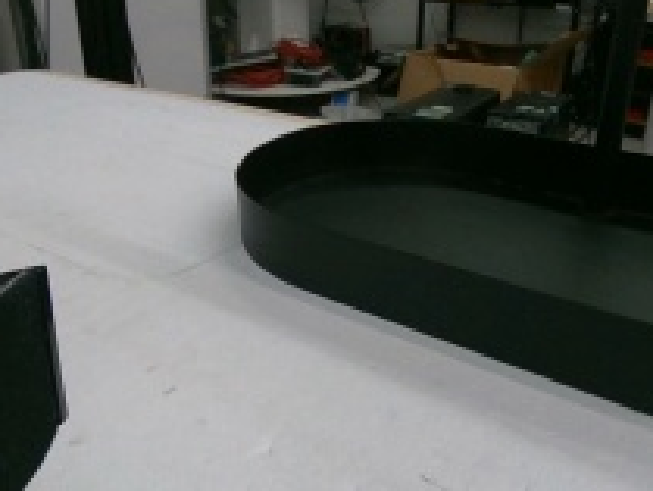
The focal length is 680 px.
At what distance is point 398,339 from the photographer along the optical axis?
239 millimetres

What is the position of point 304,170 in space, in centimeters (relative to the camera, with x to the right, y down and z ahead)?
(-1.2, -4.1, 37.3)

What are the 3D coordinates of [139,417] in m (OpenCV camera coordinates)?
(-0.056, 0.052, 0.201)

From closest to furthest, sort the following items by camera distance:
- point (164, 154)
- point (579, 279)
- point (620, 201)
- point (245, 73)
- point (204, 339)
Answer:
point (204, 339) → point (579, 279) → point (620, 201) → point (164, 154) → point (245, 73)

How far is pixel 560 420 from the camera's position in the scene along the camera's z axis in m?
0.20

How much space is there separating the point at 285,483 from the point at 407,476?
0.106 ft

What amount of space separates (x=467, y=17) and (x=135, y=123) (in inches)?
123.27

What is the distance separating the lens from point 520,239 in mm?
313

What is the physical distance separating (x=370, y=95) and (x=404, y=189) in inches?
122.12

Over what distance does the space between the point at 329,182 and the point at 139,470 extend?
0.22m

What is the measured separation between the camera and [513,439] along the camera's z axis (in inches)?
7.60

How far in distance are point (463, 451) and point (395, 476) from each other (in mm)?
22

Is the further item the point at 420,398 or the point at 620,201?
the point at 620,201

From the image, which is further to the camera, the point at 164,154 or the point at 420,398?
the point at 164,154

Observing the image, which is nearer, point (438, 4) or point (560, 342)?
point (560, 342)

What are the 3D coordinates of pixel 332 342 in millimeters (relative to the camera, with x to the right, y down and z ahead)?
(2, 34, 238)

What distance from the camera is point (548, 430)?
0.20 m

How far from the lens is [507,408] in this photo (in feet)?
0.67

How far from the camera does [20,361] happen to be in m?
0.08

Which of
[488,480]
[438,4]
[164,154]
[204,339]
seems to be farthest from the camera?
[438,4]

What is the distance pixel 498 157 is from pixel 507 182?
1.4 centimetres

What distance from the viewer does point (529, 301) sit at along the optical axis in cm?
21.1

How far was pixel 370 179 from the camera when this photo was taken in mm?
379
